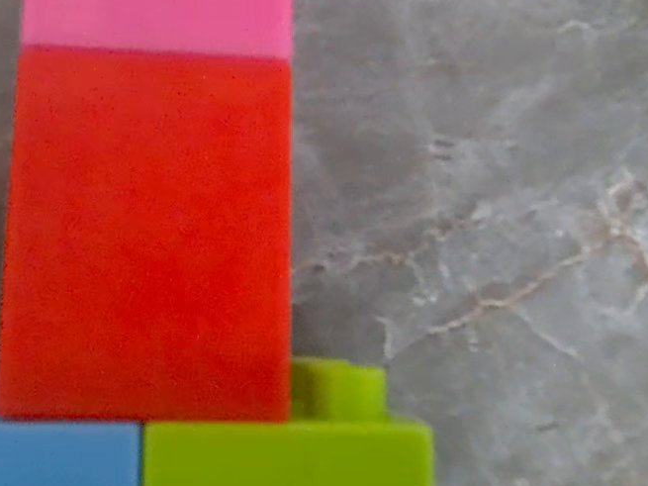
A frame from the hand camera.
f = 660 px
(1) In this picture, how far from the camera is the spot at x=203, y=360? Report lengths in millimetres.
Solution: 72 millimetres
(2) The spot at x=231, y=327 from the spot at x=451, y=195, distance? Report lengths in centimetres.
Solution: 5.4 centimetres
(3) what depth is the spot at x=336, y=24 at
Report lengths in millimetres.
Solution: 113 millimetres
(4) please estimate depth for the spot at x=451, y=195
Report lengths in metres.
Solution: 0.115 metres
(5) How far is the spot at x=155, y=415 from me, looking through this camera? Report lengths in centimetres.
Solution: 7.1 centimetres
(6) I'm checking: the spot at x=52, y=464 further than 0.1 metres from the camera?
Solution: Nope
